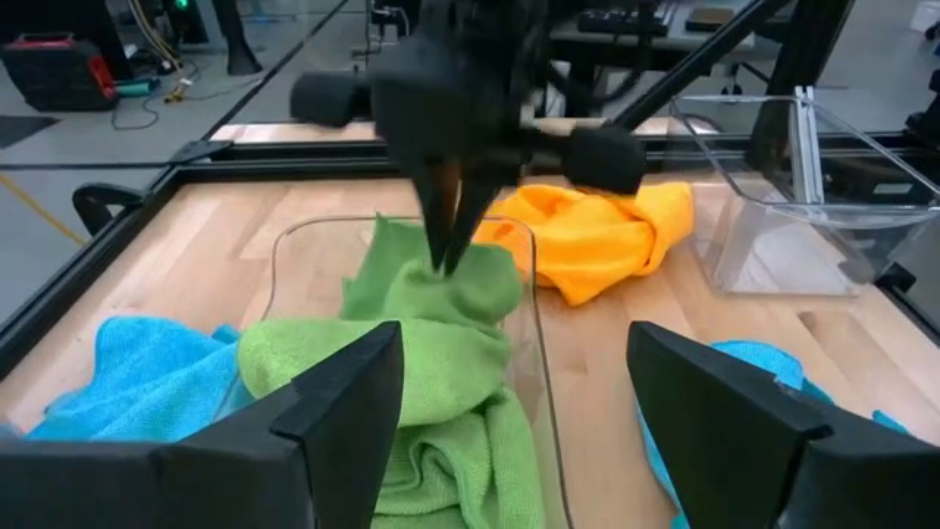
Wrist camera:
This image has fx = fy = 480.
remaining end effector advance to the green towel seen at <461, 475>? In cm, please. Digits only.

8.5

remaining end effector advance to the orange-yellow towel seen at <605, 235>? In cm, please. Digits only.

31.9

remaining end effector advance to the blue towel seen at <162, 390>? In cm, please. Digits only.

14.9

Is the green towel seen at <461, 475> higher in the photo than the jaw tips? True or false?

False

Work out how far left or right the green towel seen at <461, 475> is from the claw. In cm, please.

left 1.6

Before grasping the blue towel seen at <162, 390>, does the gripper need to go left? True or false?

True

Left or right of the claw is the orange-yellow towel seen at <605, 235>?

right

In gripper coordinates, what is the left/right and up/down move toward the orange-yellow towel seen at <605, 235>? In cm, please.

right 10.8 and down 6.3

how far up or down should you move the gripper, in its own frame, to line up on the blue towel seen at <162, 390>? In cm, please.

down 11.3

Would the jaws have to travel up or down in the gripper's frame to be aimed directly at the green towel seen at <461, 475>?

down

